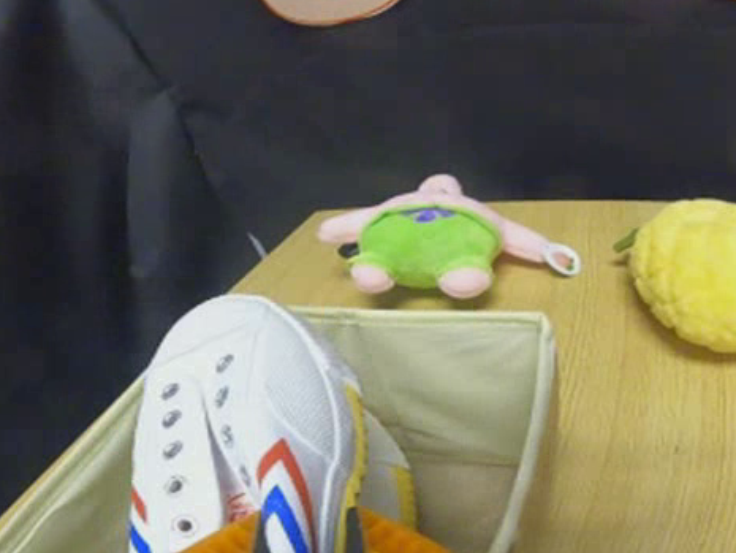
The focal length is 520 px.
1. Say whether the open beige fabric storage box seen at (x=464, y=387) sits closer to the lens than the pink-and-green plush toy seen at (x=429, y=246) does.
yes
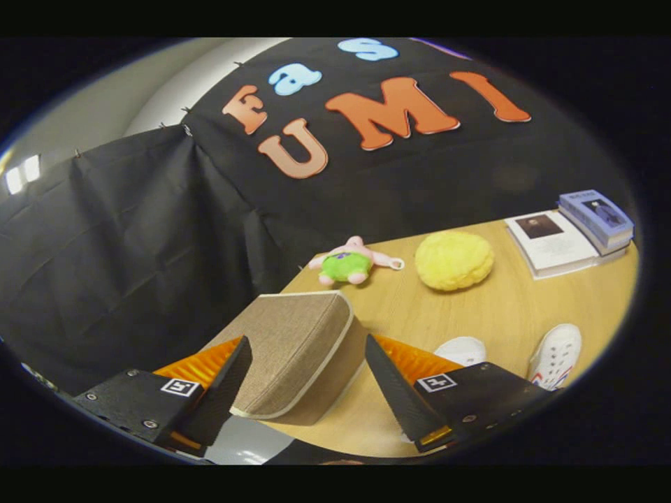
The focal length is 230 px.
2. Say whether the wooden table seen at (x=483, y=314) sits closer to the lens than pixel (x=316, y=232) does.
yes
